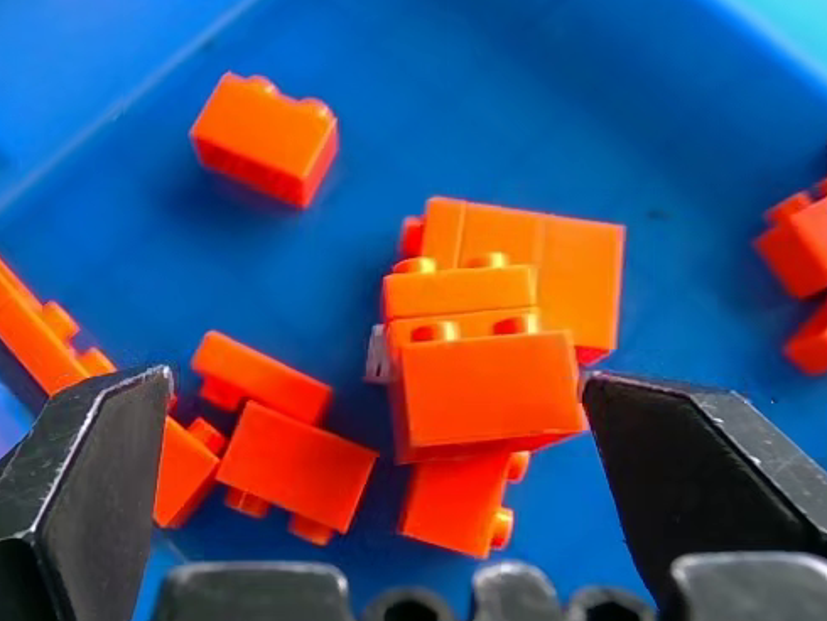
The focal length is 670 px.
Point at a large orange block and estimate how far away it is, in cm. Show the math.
Position in the image: (281, 461)
Edges: (228, 447), (357, 502)
Size in the image = √((357 - 228)² + (502 - 447)²) = 140 px
True size ≈ 3.0 cm
Depth = focal length × true size / size in the image = 670 × 3.0 / 140 = 14.4 cm
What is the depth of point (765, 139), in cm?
17.1
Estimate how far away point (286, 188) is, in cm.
16.8
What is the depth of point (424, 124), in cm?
17.8
